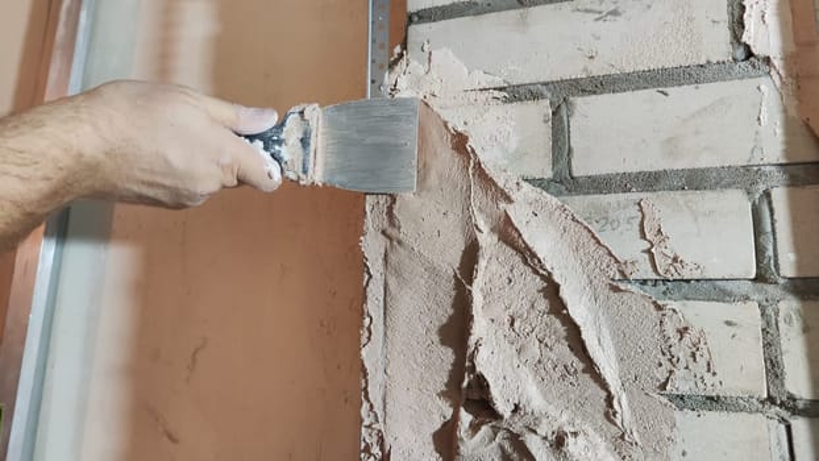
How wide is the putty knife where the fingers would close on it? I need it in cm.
7.0 centimeters

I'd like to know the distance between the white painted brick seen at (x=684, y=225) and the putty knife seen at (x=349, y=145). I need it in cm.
27.2 centimeters

